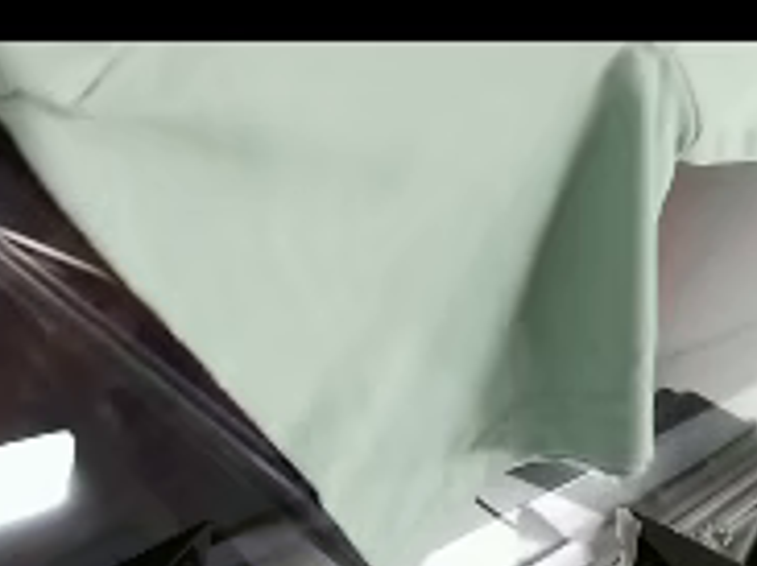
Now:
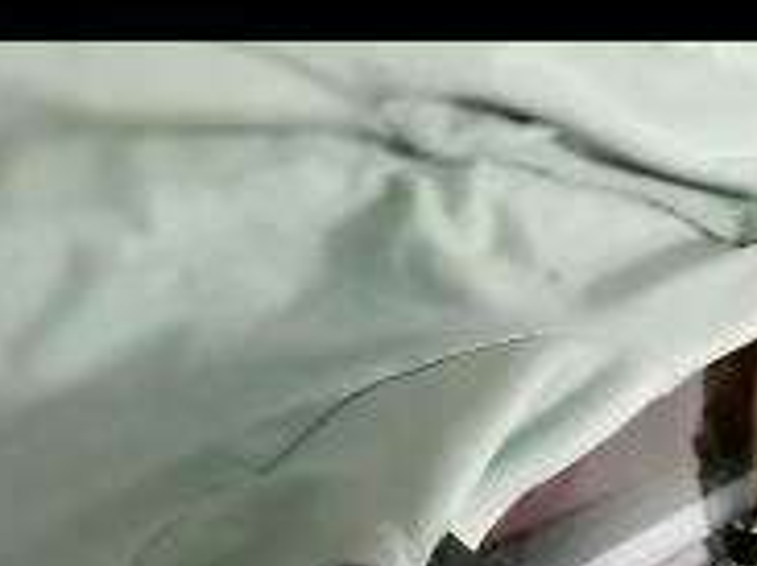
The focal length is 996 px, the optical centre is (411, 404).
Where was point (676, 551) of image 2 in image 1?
out of view
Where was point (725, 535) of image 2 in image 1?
out of view
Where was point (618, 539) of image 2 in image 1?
out of view
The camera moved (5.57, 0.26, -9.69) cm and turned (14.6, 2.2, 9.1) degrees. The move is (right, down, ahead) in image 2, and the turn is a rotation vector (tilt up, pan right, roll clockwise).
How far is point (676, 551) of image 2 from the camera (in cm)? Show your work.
Same point in image 1: out of view, so can't triangulate
Depth ≈ 77.6 cm
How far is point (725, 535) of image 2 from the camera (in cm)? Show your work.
Same point in image 1: out of view, so can't triangulate
Depth ≈ 89.8 cm
